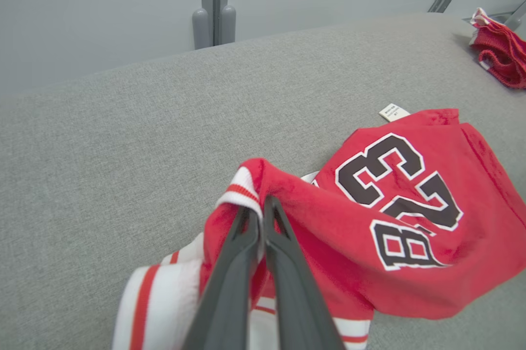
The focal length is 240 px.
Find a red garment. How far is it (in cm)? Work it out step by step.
Position in the image: (511, 57)
Endpoints: (501, 82), (523, 41)
Size in pixels = sqrt((523 - 501)**2 + (82 - 41)**2) = 47 px
Physical size ~ 6.9 cm
Distance = focal length * physical size / size in pixels = 240 * 6.9 / 47 = 35.2 cm
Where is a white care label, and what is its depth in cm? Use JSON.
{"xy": [392, 112], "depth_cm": 29.0}
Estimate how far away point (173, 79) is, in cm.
28.0
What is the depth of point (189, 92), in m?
0.27
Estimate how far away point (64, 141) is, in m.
0.22
